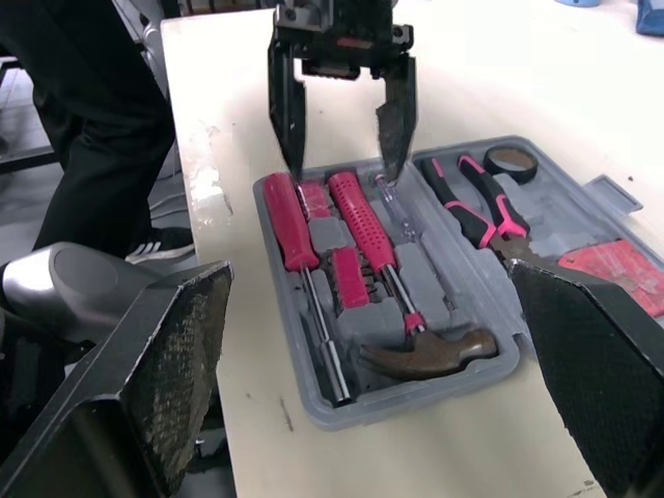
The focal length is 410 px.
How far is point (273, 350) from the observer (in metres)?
0.244

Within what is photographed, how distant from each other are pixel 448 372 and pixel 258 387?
4.10 inches

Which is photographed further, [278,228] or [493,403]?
[278,228]

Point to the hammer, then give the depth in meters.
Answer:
(431, 358), 0.213 meters

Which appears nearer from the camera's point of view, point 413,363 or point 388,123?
point 413,363

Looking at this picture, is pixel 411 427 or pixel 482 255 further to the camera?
pixel 482 255

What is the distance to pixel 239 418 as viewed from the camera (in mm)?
215

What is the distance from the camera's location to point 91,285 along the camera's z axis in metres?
0.359

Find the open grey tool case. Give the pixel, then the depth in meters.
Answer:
(565, 213), 0.308 meters

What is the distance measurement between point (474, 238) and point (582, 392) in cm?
21.1

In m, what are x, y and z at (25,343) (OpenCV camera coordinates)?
(-0.220, 0.068, 0.290)

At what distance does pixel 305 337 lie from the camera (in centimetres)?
23.1

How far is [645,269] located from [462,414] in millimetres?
152

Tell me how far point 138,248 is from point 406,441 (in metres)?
1.010

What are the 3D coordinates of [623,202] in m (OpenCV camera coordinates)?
(0.211, -0.034, 0.290)

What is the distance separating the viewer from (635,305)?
0.225 feet

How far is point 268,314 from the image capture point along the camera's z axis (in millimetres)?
261

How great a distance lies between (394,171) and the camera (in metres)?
0.259

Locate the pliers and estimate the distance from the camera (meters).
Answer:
(476, 225), 0.280 meters

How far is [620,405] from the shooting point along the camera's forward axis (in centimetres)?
6.4
